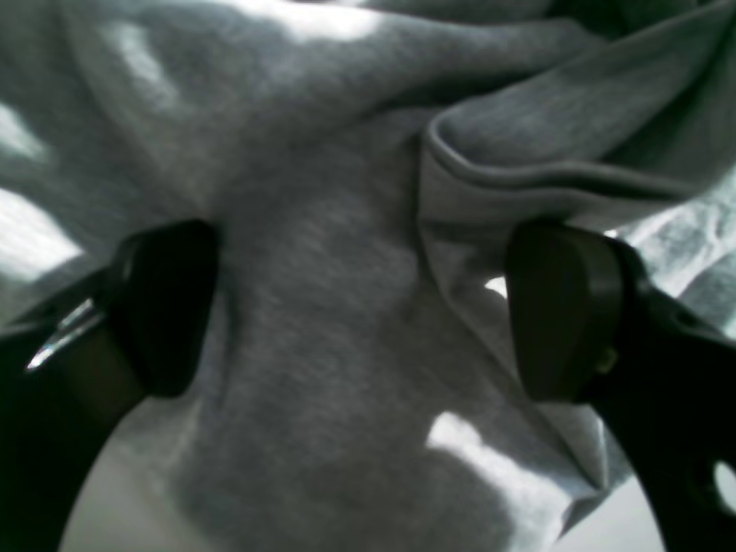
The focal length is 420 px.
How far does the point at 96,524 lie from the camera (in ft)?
0.428

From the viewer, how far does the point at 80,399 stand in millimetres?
65

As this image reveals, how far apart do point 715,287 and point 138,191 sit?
154 mm

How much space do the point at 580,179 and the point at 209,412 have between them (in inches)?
4.23

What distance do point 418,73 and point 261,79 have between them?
0.115ft

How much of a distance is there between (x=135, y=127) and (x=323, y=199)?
0.152 ft

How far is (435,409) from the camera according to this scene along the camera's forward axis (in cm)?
10.9

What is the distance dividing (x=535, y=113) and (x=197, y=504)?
12.9 centimetres

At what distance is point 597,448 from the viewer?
110mm

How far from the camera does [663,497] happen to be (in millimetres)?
63

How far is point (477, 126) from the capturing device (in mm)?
96

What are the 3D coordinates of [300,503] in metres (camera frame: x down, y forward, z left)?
(0.060, 0.109, 0.018)

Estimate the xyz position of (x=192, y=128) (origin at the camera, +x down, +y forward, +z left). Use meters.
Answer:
(-0.033, 0.093, 0.039)

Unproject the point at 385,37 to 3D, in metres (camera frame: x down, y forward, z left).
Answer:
(-0.053, 0.092, -0.004)

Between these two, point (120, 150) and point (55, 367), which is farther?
point (120, 150)

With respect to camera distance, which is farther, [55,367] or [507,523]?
[507,523]

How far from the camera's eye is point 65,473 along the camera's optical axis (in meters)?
0.062

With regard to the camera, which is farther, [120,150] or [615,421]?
[120,150]

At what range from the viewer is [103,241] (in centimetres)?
10.4

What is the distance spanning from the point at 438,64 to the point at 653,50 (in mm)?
49

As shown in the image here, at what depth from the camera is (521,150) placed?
95mm
